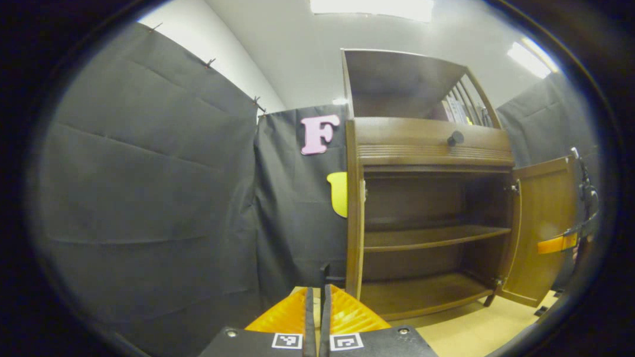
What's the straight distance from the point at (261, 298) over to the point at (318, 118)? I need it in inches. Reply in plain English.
The real-world distance between the point at (261, 298) and the point at (318, 118) is approximately 68.3 in.
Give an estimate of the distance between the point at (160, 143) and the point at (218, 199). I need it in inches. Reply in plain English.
The direct distance between the point at (160, 143) and the point at (218, 199) works out to 20.3 in.
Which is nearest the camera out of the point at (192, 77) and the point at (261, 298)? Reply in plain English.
The point at (192, 77) and the point at (261, 298) differ in depth, and the closer of them is the point at (192, 77).
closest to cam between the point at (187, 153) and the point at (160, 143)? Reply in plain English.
In the comparison between the point at (187, 153) and the point at (160, 143), the closer to the camera is the point at (160, 143).
